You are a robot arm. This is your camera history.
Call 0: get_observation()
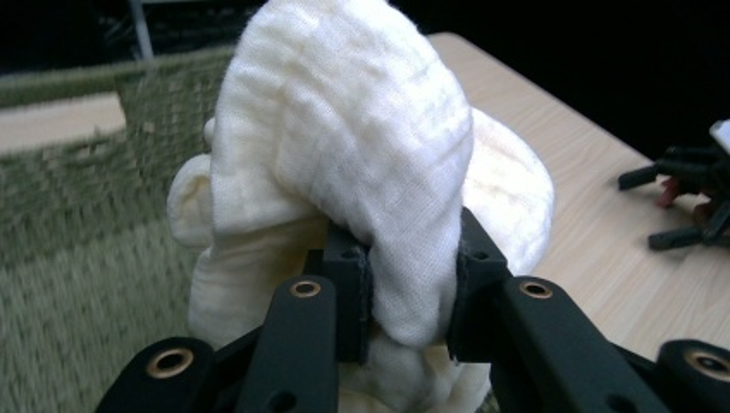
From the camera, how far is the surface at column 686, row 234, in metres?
0.390
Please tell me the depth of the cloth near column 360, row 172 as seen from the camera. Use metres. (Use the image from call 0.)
0.078
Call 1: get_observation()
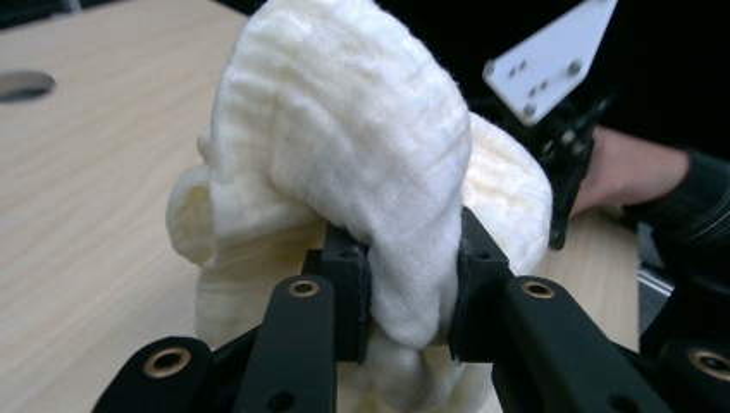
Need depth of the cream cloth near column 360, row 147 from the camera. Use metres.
0.079
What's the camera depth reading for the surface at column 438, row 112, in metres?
0.080
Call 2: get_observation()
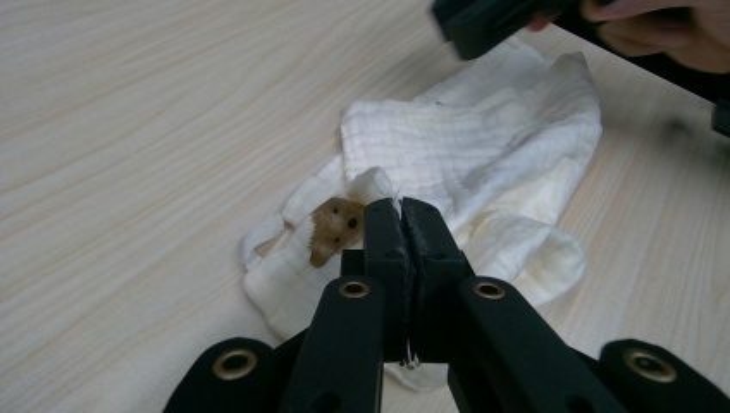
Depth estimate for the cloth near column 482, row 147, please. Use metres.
0.238
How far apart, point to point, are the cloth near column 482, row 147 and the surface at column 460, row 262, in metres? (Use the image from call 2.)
0.176
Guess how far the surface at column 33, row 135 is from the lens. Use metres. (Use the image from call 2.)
0.197
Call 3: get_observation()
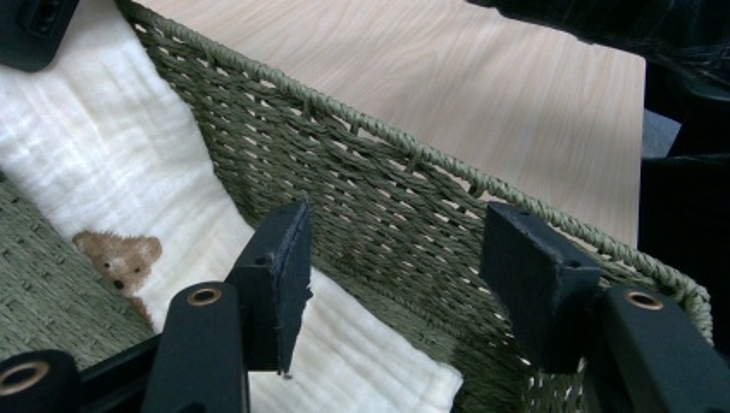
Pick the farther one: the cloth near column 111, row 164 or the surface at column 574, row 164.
surface at column 574, row 164
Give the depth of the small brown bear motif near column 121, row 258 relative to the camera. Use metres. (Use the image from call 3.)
0.178
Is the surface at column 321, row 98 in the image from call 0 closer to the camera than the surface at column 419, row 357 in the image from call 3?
yes
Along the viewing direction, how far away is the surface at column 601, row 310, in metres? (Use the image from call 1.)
0.279
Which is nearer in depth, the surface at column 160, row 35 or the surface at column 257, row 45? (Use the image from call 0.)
surface at column 257, row 45
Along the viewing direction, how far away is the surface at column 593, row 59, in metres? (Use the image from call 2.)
0.319
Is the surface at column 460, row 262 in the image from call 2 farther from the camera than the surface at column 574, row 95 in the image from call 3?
no
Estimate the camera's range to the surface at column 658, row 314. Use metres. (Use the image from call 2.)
0.189
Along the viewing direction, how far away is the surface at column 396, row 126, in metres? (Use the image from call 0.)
0.075
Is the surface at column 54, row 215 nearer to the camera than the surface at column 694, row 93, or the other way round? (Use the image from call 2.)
surface at column 54, row 215
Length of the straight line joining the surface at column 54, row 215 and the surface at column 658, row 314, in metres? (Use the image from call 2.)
0.299
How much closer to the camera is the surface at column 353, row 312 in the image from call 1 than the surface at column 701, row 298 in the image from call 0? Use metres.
0.294
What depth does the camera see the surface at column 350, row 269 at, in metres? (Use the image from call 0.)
0.076
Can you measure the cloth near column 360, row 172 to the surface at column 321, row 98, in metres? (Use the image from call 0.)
0.018
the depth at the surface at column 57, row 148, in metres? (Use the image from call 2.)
0.194
